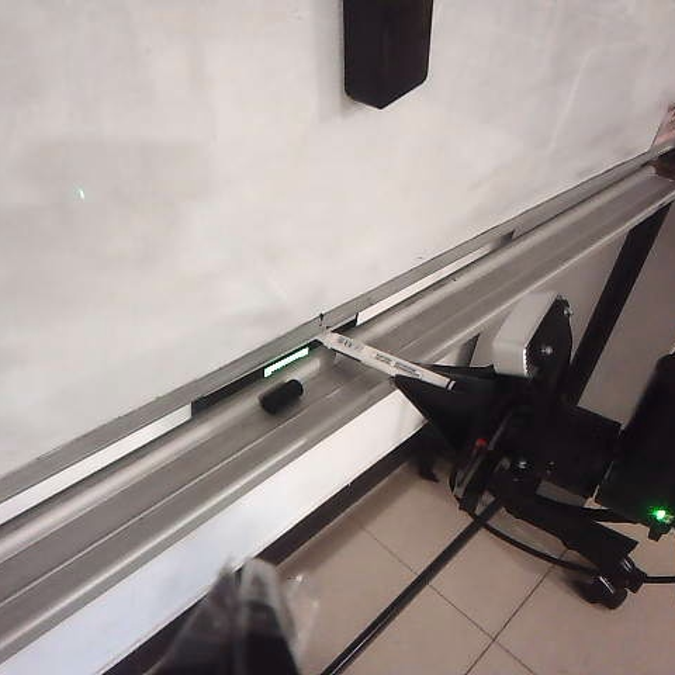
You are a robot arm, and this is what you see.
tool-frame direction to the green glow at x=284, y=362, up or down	Down.
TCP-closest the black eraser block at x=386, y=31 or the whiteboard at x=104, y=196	The whiteboard.
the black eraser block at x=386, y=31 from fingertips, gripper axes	Right 2.1 in, up 2.2 in and forward 12.8 in.
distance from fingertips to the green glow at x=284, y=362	16.1 in.
